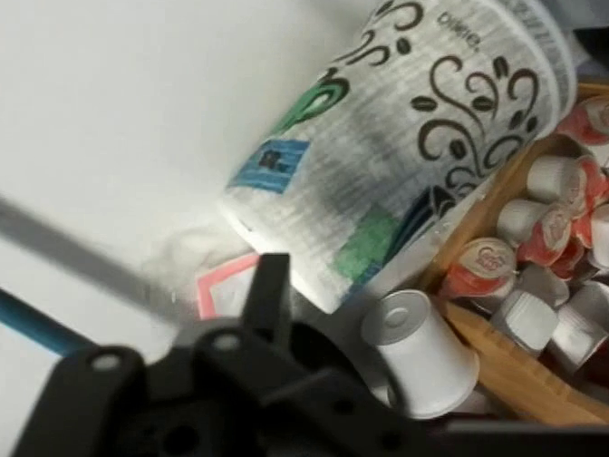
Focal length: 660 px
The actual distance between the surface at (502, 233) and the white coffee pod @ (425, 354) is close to 3.6 inches.
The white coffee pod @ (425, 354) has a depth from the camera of 12.0 inches.
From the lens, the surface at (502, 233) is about 14.0 inches away.
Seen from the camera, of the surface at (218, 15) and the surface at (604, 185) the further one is the surface at (604, 185).
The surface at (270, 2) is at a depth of 10.0 inches.
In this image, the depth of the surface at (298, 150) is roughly 9.4 inches.
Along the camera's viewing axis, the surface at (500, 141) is 10.2 inches out.
